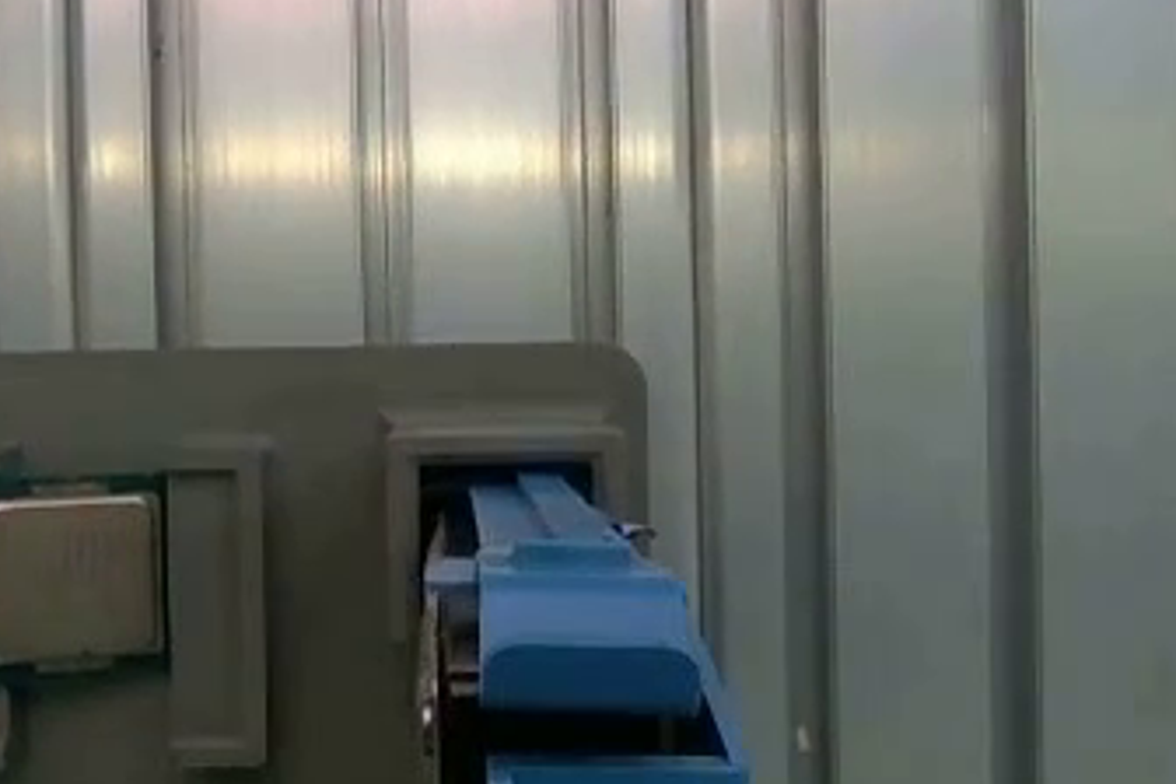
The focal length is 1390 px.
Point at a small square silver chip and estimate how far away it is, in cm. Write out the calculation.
Pixel: (68, 558)
Opposite edges: (71, 488), (71, 670)
Size in the image = 670 − 488 = 182 px
Physical size ≈ 3.3 cm
Distance from the camera = focal length × physical size ÷ size in the image = 1390 × 3.3 ÷ 182 = 25.2 cm
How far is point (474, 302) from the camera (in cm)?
26.7
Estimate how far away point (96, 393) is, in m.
0.258
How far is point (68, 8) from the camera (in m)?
0.268
